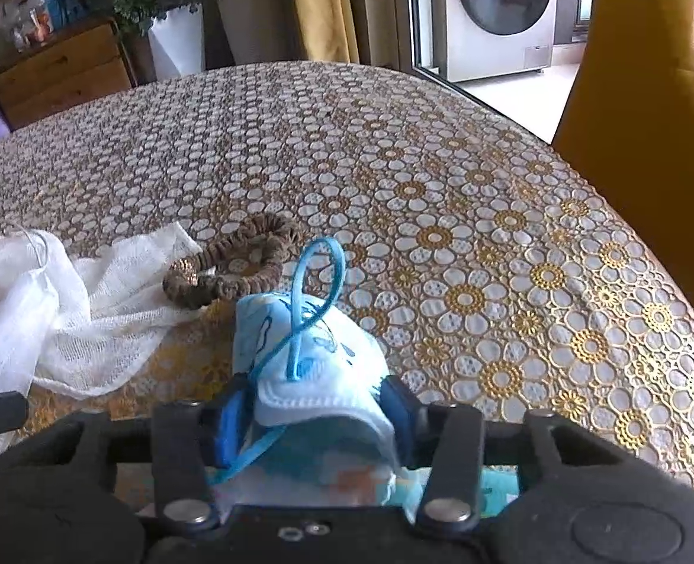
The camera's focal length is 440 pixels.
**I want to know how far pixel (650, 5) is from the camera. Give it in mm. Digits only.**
337

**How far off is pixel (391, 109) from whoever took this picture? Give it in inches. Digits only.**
13.8

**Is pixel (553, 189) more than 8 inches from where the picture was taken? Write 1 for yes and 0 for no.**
1

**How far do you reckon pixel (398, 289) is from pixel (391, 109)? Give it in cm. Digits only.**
20.0

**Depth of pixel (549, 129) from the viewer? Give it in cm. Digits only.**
134.8

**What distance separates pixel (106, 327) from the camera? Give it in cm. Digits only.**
19.1

